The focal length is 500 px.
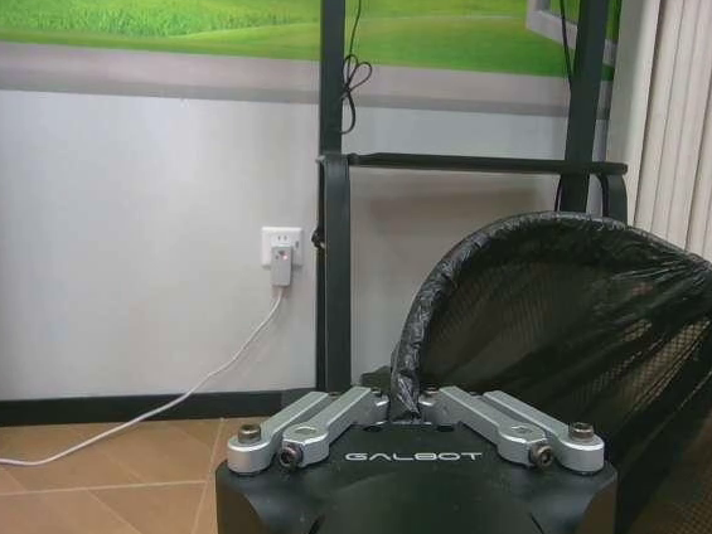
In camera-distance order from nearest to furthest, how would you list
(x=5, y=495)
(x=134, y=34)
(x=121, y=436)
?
(x=5, y=495), (x=134, y=34), (x=121, y=436)

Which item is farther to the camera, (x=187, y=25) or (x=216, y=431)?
(x=216, y=431)

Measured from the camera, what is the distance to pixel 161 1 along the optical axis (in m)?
0.96

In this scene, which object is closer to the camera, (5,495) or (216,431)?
(5,495)

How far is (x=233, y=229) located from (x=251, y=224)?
38mm

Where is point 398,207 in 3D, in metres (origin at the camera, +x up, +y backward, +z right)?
(0.131, -1.096, 0.095)

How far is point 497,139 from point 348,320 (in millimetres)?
570

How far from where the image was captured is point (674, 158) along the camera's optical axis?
99.7 cm

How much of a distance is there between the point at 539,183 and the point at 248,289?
69.7 centimetres

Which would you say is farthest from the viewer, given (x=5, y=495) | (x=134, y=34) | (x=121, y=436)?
(x=121, y=436)

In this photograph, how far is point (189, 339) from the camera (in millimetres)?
1097

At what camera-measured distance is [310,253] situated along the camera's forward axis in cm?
109.1

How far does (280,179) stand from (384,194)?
0.23 metres

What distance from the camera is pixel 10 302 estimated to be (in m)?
1.03

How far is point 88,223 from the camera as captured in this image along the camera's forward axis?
102.4 centimetres

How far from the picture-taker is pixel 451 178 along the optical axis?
3.579 ft

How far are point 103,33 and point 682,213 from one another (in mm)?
1222

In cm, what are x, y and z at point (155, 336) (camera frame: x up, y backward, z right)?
(-15.2, -108.6, -43.3)

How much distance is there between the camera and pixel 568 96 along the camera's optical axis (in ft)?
3.60

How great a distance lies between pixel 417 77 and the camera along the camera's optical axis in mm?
1048

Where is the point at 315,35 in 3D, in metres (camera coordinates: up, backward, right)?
(0.469, -1.007, -0.081)

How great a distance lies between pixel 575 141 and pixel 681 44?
0.27m
